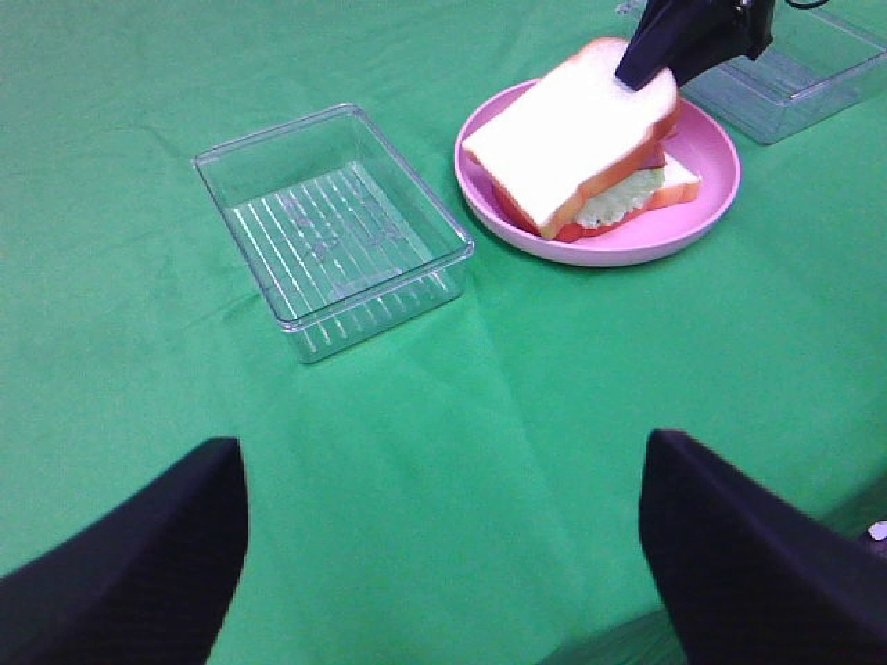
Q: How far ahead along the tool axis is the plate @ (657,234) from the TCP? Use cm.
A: Approximately 37.5 cm.
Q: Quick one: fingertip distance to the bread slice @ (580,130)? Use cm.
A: Approximately 39.4 cm.
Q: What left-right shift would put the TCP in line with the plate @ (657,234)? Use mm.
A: 162 mm right.
